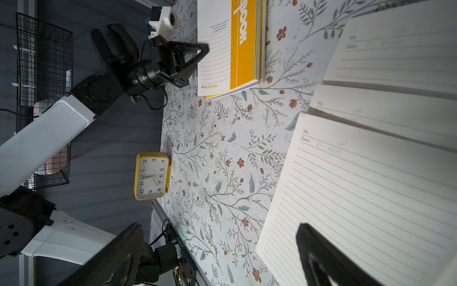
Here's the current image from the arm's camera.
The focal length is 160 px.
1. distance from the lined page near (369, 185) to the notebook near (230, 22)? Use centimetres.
In the real scene, the lined page near (369, 185) and the notebook near (230, 22) are separated by 29.9 cm, point to point.
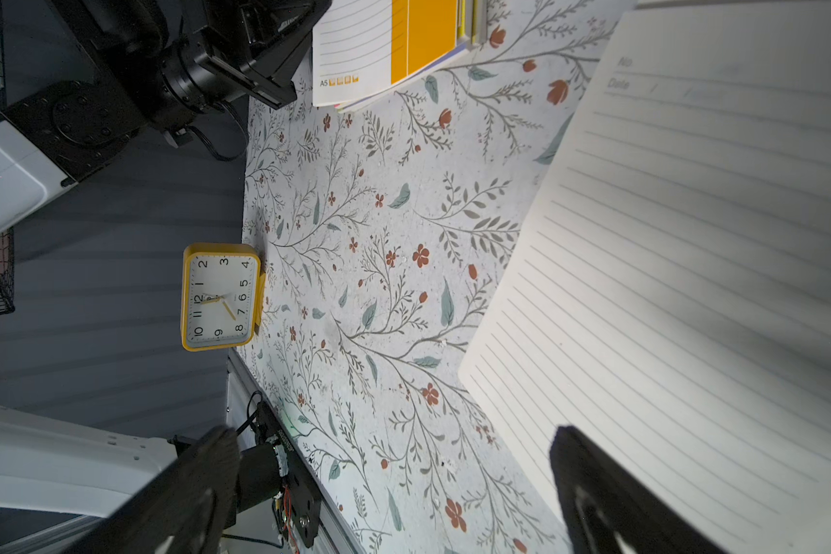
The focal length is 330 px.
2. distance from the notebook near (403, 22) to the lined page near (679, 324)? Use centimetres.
In the real scene, the notebook near (403, 22) and the lined page near (679, 324) are separated by 23.0 cm, point to point.
